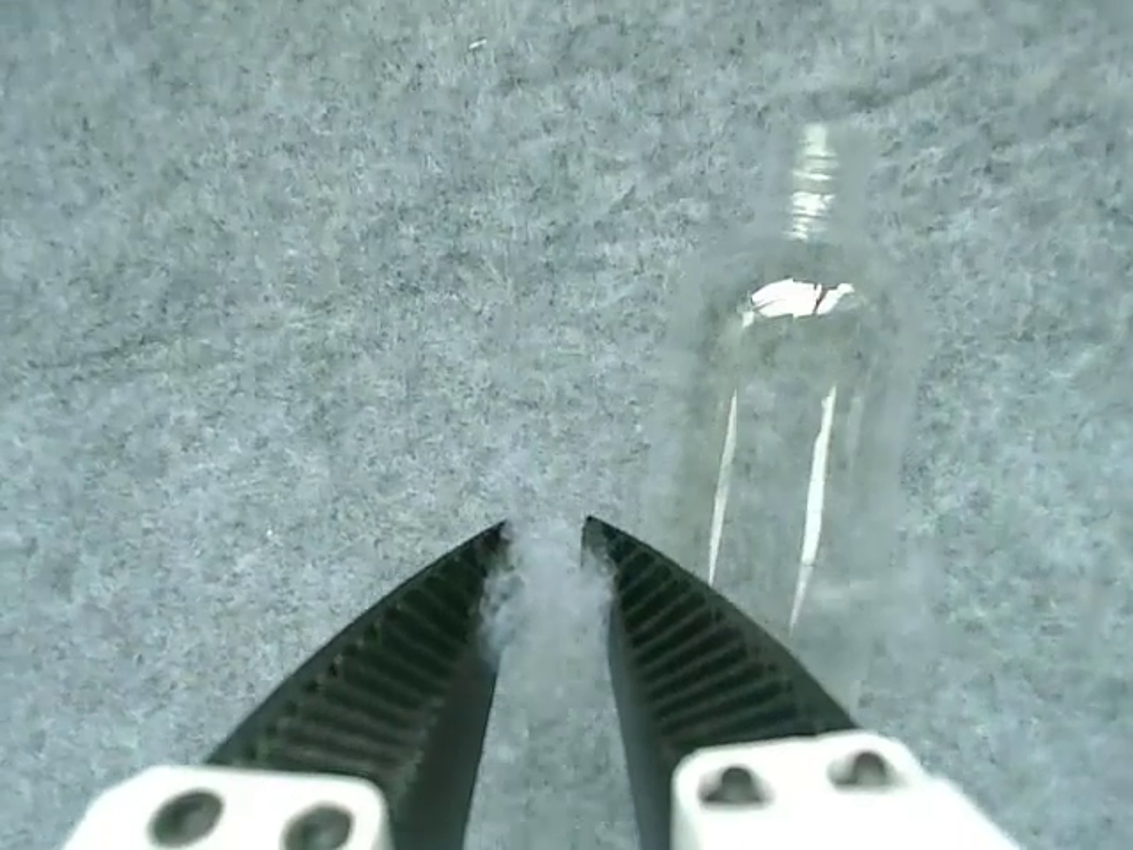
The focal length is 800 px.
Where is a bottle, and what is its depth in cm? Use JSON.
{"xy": [788, 390], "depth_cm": 15.8}
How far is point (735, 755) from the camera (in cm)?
7.5
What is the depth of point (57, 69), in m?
0.176
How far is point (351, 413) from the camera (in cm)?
17.4
